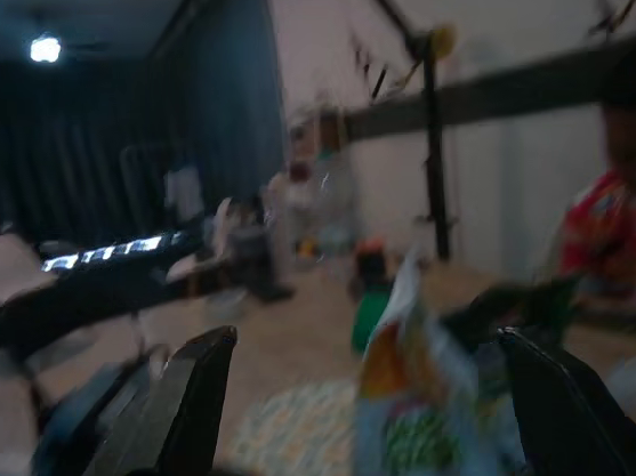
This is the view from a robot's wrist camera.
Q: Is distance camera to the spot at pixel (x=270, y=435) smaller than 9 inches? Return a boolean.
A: false
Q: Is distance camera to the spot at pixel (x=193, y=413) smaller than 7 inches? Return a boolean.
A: true
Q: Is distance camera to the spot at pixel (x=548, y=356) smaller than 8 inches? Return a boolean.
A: true
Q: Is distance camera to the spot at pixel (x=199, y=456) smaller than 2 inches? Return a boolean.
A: false
